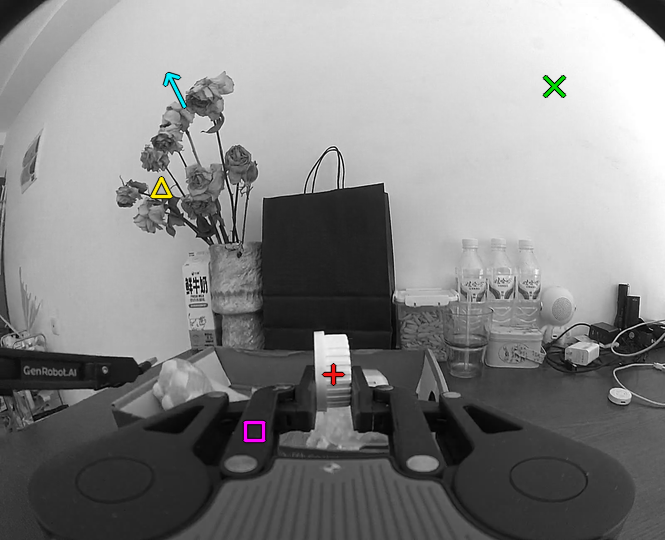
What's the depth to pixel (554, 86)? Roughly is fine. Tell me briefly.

Estimated at 458 mm.

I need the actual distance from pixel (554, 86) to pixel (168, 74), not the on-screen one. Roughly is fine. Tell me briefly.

About 1124 mm.

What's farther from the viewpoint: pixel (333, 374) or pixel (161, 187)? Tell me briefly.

Pixel (161, 187) is deeper.

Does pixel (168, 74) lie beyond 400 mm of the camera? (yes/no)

Yes

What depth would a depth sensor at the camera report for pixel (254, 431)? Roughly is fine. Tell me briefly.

It's 67 mm away.

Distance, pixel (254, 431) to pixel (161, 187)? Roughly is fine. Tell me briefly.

It comes to 921 mm.

